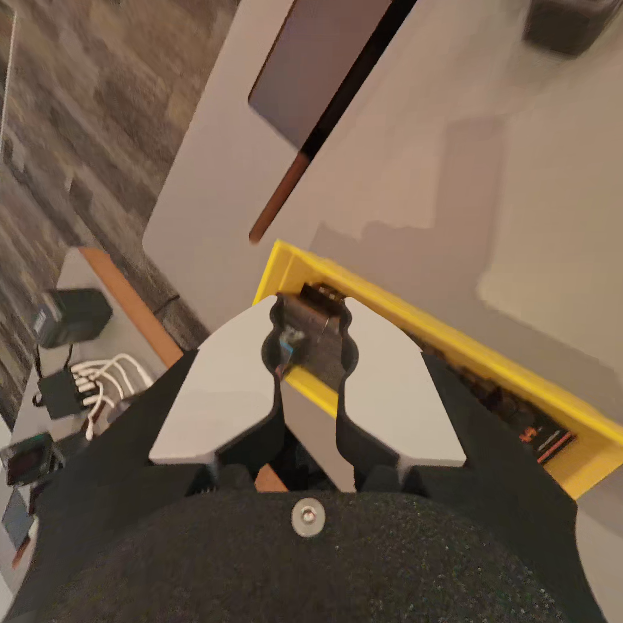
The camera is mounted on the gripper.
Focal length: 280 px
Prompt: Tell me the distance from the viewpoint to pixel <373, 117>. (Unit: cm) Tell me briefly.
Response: The camera is separated from pixel <373, 117> by 28.0 cm.

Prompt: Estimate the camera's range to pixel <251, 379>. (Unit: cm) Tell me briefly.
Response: Measured from the camera, pixel <251, 379> is 8.1 cm away.

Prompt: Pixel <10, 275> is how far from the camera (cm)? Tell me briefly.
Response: Relative to the camera, pixel <10, 275> sits at a depth of 227.4 cm.

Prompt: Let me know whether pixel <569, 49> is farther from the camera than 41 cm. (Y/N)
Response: N

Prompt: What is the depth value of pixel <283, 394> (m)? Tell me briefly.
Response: The camera is separated from pixel <283, 394> by 0.382 m.

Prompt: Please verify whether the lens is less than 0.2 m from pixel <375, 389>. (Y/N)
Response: Y

